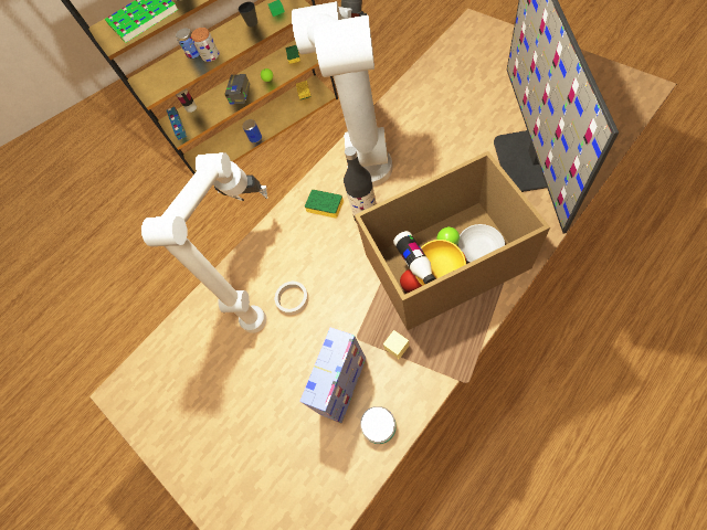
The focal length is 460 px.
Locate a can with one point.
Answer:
(378, 424)

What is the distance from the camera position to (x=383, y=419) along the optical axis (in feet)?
3.596

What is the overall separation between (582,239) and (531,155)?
0.783 meters

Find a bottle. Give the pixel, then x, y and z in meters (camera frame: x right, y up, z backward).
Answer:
(414, 256), at (0.153, 0.021, -1.140)

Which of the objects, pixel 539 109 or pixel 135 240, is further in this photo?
pixel 135 240

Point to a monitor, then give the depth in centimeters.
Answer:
(554, 112), 112.3 centimeters

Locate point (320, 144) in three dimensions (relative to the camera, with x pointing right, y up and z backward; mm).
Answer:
(-174, 644, -2430)

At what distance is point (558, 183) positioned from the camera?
1.164 m

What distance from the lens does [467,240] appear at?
4.243 feet

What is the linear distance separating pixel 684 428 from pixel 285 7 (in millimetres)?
2365

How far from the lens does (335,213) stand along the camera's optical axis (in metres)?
1.384

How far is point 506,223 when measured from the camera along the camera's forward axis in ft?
4.054

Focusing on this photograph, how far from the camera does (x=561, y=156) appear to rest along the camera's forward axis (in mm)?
1116

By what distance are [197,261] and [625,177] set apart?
1.957m

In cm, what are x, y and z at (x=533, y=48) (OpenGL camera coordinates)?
(47.2, 57.1, -119.9)

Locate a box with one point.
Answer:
(334, 375)

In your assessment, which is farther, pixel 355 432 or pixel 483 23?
pixel 483 23

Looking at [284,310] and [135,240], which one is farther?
[135,240]

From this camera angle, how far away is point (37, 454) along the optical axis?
6.308ft

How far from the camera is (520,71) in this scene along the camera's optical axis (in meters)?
1.323

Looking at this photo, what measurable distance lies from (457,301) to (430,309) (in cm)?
9.3
